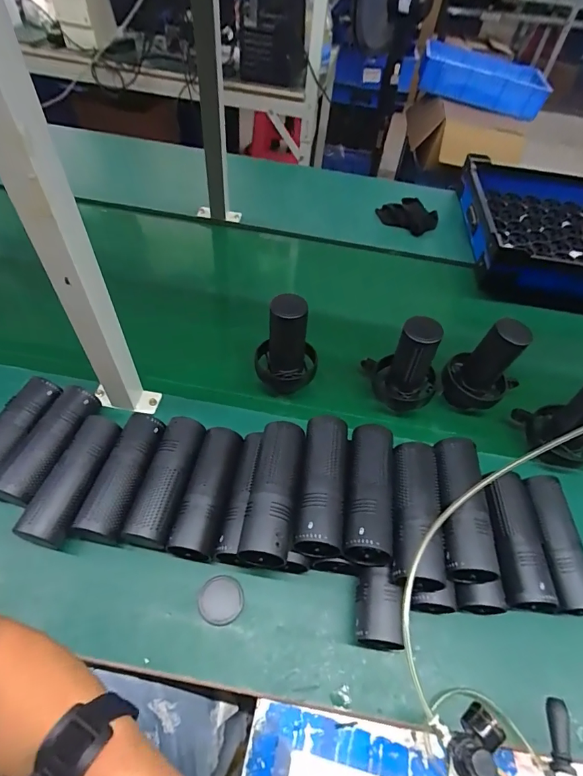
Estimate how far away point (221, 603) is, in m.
0.473
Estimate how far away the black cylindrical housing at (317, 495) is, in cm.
49.0
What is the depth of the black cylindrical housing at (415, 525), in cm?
47.6
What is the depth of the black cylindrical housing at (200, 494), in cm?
52.6
